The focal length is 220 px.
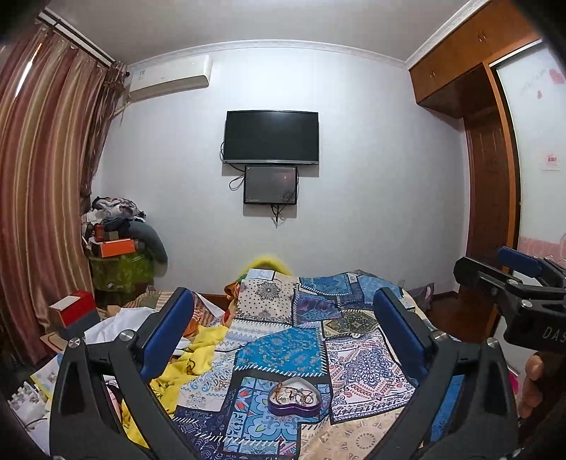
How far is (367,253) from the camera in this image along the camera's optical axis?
5.776 feet

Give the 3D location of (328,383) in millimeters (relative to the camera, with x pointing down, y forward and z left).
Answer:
(340, 380, -98)

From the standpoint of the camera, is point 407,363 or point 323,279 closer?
point 407,363

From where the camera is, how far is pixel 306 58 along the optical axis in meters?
1.556

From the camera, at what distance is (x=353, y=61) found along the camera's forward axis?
5.146 feet

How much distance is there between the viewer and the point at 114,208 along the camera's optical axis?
1.327m

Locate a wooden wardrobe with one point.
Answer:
(488, 177)

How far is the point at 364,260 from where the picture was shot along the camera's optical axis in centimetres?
176.7

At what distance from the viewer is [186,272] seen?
1710 mm

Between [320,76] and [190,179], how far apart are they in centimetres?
145.1

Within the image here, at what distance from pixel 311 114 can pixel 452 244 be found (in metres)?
1.924

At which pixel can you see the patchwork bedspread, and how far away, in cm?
(283, 349), 50.6 cm

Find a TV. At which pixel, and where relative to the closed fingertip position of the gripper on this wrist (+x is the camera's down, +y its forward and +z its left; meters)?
(271, 137), offset (-0.724, 1.433, 0.093)

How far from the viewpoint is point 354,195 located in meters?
1.701

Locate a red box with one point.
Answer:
(73,307)

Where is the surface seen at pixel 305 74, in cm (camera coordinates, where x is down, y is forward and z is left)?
(-136.3, 157.6, -19.6)

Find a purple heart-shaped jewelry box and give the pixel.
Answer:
(294, 401)

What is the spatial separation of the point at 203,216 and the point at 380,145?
1.609 m

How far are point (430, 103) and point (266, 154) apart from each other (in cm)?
174.7

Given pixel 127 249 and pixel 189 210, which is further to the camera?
pixel 189 210

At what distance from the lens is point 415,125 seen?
165.7 cm

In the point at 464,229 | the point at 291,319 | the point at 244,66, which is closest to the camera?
the point at 291,319
